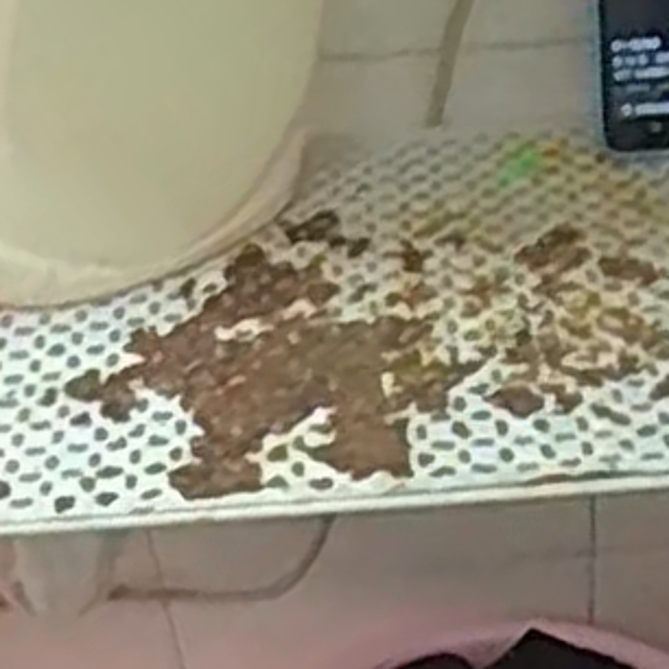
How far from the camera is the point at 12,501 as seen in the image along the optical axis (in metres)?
0.54

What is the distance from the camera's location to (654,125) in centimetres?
67.9

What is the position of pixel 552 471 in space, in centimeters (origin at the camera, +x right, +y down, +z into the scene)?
(7.5, 4.7, 53.0)

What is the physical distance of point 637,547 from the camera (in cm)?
92.9

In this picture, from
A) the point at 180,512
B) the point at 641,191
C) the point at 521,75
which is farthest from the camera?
the point at 521,75

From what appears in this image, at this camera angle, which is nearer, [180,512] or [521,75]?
[180,512]

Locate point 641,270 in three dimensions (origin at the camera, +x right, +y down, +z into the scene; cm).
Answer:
(12.4, -2.6, 62.4)

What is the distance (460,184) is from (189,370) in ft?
0.53

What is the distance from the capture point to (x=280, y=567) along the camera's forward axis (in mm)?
881

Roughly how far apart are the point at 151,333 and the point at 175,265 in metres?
0.04

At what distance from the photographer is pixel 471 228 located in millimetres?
652

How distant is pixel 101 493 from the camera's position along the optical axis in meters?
0.54

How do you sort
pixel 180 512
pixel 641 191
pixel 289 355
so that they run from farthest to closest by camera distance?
pixel 641 191
pixel 289 355
pixel 180 512

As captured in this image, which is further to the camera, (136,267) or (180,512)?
(136,267)

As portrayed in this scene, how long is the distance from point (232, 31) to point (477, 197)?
0.429 ft

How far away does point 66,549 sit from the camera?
81.0cm

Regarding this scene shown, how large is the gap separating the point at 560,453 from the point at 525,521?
401 millimetres

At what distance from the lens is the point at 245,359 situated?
0.59 m

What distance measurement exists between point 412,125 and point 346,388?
0.655 feet

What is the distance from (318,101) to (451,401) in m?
0.21

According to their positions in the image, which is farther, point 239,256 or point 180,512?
point 239,256

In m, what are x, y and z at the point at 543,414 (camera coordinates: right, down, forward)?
(0.074, 0.028, 0.553)

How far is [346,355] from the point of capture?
588 mm
